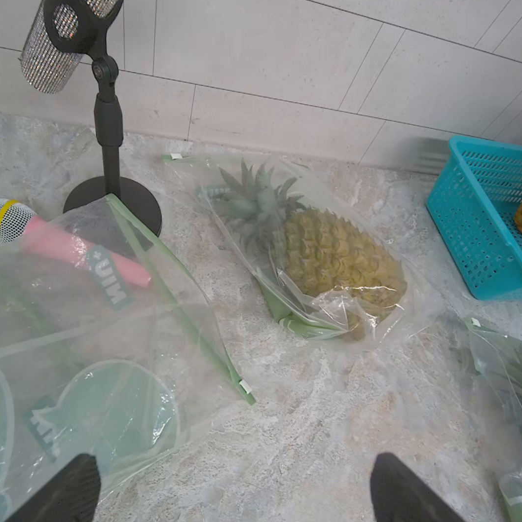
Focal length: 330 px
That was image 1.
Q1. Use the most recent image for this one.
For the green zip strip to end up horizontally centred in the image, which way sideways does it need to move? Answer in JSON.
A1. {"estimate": "right"}

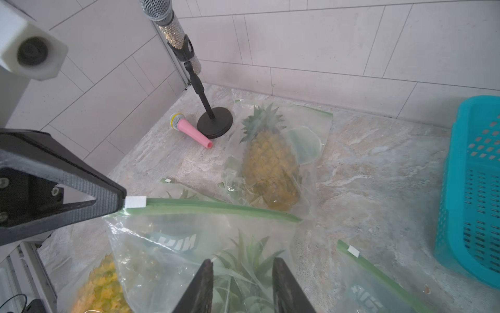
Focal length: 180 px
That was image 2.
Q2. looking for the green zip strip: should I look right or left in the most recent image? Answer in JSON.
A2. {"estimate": "right"}

